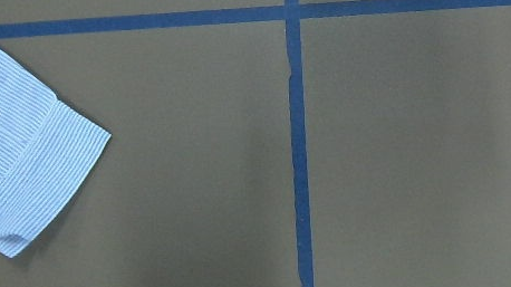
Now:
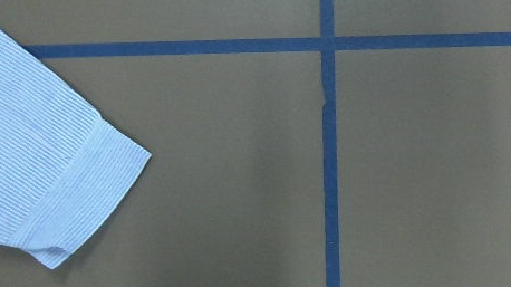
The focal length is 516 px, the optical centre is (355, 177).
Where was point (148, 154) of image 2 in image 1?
[108, 135]
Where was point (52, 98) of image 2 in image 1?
[6, 80]
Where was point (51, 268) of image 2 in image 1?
[10, 257]
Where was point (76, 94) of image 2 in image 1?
[30, 74]
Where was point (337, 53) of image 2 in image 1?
[302, 21]
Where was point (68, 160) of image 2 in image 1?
[25, 144]
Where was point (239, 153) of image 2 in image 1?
[202, 130]
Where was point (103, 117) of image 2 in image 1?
[59, 98]
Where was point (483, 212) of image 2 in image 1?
[461, 184]
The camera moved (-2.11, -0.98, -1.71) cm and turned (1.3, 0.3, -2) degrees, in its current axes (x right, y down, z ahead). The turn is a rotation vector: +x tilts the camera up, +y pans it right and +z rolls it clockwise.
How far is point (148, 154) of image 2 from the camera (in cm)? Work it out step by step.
Same point in image 1: (108, 135)
Lens distortion: small
Corrected for the turn = (108, 135) rotated by (-1.3, -0.3, 2) degrees = (107, 138)
Shift in x = 107 - 148 = -41 px
Pixels from centre = 107 - 355 = -248 px
Depth = (focal length · move right - pixels from centre · move ahead) / shift = (516 · (-2.11) - (-248) · (-1.71)) / (-41) = (-1088.76 - 424.08) / (-41) = -1512.84 / (-41) = 36.9 cm
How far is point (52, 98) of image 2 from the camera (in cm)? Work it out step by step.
Same point in image 1: (6, 80)
Lens distortion: small
Corrected for the turn = (6, 80) rotated by (-1.3, -0.3, 2) degrees = (7, 80)
Shift in x = 7 - 52 = -45 px
Pixels from centre = 7 - 355 = -348 px
Depth = (focal length · move right - pixels from centre · move ahead) / shift = (516 · (-2.11) - (-348) · (-1.71)) / (-45) = (-1088.76 - 595.08) / (-45) = -1683.84 / (-45) = 37.4 cm
